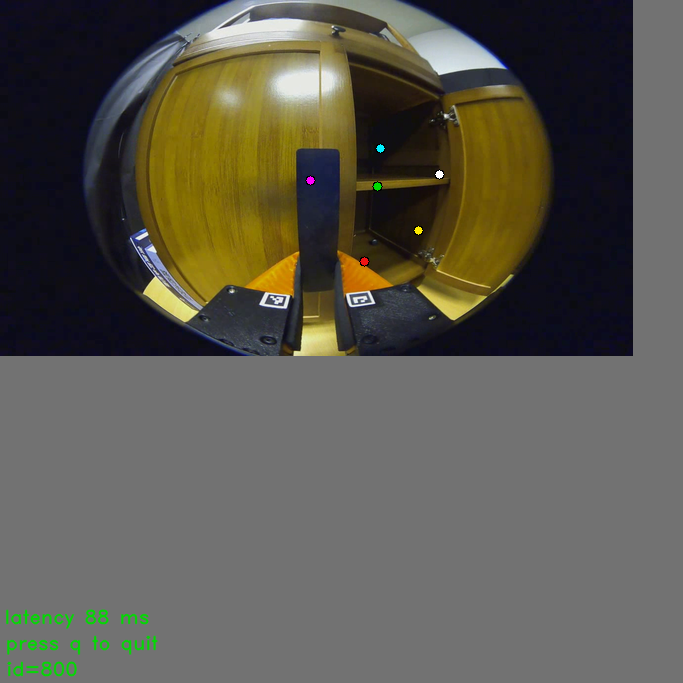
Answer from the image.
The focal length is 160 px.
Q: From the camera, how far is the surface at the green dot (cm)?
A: The z-distance from the camera to the surface at the green dot is 19.4 cm.
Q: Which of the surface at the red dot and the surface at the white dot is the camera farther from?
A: Of the two, the surface at the red dot and the surface at the white dot, the farther is the surface at the red dot.
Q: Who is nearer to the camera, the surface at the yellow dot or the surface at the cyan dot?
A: Between the surface at the yellow dot and the surface at the cyan dot, the one closer to the camera is the surface at the yellow dot.
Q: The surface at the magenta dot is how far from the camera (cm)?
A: The picture puts the surface at the magenta dot at a depth of 10.3 cm.
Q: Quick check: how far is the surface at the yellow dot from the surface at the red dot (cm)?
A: The straight-line distance between the surface at the yellow dot and the surface at the red dot is 18.7 cm.
